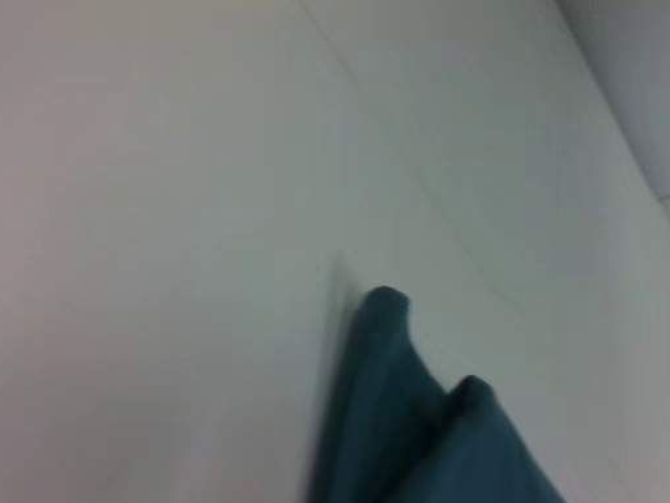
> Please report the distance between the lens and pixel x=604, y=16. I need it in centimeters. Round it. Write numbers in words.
ninety-two centimetres
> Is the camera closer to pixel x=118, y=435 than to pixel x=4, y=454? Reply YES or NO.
NO
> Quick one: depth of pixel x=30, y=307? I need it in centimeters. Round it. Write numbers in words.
seventeen centimetres
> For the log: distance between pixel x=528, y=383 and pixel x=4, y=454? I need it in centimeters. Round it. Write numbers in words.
twenty-nine centimetres
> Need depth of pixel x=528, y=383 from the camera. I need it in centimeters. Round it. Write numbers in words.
thirty-nine centimetres
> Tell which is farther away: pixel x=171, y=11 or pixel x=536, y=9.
pixel x=536, y=9
